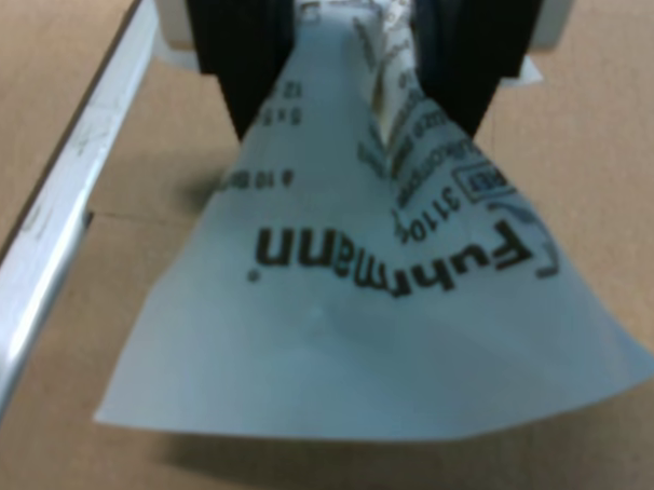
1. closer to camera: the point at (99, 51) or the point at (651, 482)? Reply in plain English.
That would be the point at (651, 482).
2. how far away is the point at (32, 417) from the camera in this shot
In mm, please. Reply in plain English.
About 97 mm from the camera.
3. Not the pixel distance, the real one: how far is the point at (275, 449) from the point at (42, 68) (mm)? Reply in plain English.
It's about 97 mm.
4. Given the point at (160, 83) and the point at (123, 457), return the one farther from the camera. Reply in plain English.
The more distant is the point at (160, 83).
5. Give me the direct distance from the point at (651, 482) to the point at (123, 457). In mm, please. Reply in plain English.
Looks like 75 mm.
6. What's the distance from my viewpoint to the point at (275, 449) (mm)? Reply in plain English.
96 mm from the camera.
